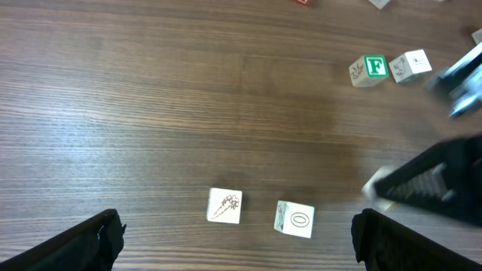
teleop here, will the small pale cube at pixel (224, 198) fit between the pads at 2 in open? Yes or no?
yes
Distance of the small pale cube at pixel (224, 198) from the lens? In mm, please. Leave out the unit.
228
